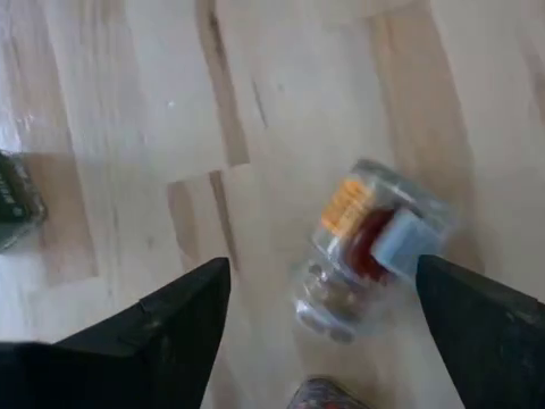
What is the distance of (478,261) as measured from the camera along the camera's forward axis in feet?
0.479

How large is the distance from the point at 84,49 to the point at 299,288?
0.516 feet

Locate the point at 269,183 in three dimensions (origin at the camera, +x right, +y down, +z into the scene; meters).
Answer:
(-0.001, -0.009, 0.165)

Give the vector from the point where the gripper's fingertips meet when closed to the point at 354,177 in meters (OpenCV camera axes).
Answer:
(0.015, -0.029, 0.021)

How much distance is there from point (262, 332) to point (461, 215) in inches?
3.89

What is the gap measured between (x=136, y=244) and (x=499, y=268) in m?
0.160

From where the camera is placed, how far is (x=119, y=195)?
18.1 cm

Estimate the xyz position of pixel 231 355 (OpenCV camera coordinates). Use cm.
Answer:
(-1.9, 6.8, 16.7)

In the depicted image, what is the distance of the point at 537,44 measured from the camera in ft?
0.468

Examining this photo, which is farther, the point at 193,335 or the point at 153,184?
the point at 153,184

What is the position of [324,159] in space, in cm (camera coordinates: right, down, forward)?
(2.3, -1.9, 16.0)

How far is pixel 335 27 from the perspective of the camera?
0.160 meters

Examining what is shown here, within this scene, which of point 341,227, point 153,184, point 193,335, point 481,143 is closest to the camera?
point 193,335

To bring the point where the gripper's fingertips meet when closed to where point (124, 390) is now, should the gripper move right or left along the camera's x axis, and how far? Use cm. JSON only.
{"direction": "left", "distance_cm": 3.6}

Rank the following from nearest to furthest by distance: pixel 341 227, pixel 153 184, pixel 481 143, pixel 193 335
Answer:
pixel 193 335 < pixel 341 227 < pixel 481 143 < pixel 153 184

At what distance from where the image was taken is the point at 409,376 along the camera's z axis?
151 mm

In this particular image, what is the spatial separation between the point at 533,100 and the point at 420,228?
0.264 feet

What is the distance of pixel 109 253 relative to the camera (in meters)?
0.181

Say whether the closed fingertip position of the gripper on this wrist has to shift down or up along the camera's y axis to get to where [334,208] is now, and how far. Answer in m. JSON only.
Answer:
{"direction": "up", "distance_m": 0.019}

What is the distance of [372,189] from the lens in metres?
0.124

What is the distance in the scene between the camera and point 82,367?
1.72 inches

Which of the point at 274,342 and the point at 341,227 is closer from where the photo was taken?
the point at 341,227

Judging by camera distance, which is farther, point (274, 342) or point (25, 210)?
point (25, 210)

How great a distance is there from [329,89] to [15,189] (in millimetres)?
158

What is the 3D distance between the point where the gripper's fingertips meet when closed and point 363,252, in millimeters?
21

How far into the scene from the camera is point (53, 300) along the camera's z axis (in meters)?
0.187

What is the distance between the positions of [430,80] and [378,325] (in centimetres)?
10.6
